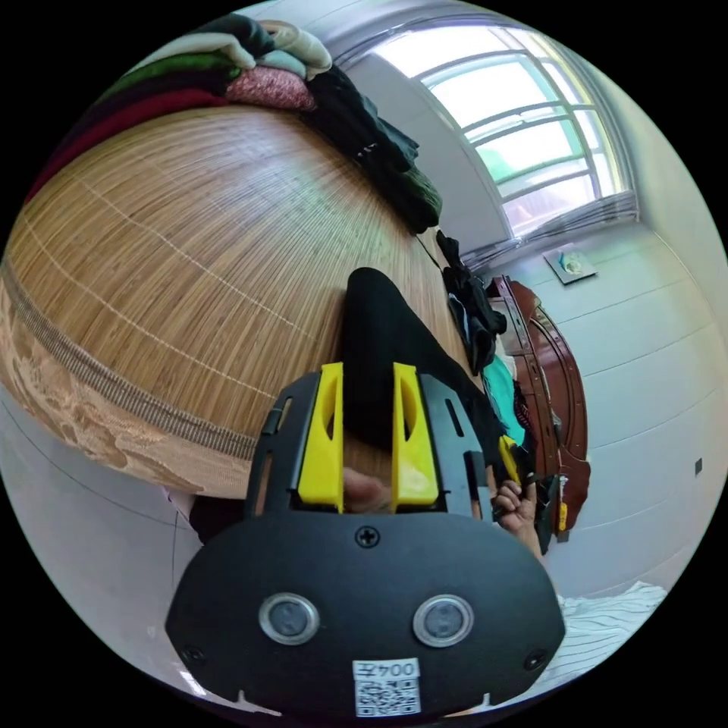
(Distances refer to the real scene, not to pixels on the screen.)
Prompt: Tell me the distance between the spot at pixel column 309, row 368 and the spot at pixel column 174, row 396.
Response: 0.111 m

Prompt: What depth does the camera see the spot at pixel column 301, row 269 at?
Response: 0.210 m

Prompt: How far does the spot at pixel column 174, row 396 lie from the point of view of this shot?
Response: 0.099 m

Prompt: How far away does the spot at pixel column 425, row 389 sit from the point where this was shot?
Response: 0.100 m

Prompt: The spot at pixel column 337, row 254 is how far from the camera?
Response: 0.268 m

